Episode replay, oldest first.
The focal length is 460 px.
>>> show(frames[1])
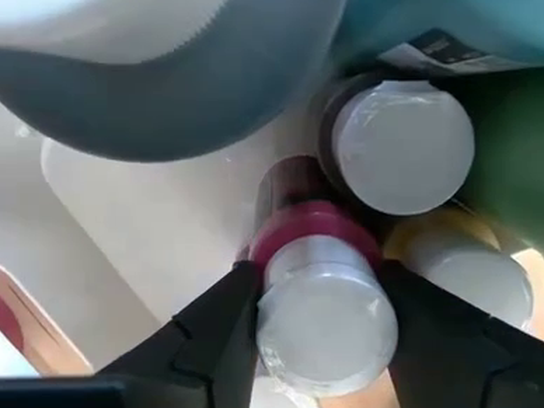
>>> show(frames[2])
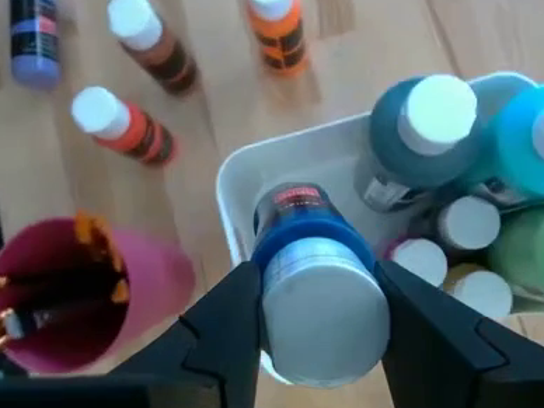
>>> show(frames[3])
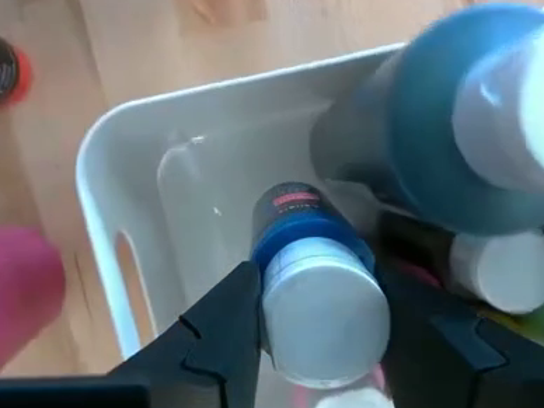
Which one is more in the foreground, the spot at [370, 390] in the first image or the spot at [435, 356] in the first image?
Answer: the spot at [435, 356] in the first image
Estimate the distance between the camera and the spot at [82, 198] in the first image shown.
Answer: about 19.9 centimetres
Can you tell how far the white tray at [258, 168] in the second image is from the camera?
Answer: about 30.6 centimetres
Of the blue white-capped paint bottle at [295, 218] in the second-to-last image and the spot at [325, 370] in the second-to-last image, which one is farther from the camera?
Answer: the blue white-capped paint bottle at [295, 218] in the second-to-last image
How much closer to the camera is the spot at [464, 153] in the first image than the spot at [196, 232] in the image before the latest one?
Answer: 26.0 centimetres
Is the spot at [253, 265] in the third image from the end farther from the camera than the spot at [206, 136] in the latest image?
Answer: no
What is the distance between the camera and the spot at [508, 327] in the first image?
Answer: about 7.1 centimetres
